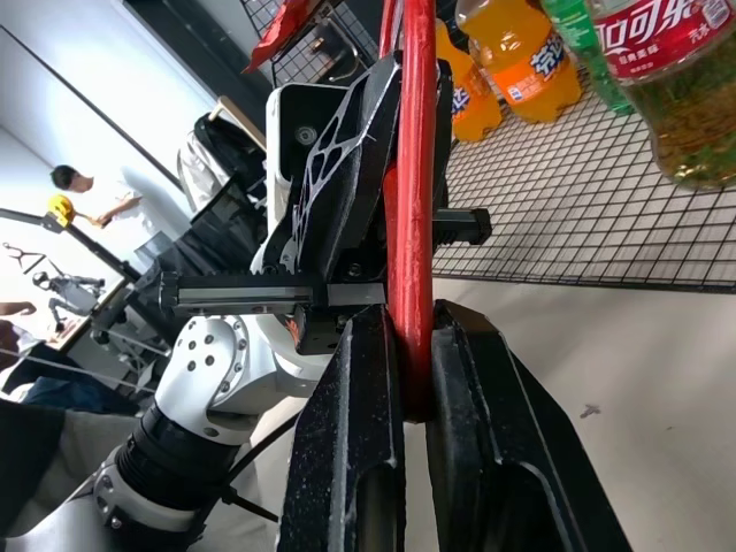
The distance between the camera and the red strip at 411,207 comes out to 80 millimetres.
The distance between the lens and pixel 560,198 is 320 millimetres.
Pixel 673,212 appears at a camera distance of 244 millimetres.
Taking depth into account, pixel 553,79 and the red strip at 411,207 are 360 millimetres apart.
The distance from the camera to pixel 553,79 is 371 millimetres.
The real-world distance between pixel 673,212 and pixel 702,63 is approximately 79 millimetres.
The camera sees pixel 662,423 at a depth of 176 millimetres.
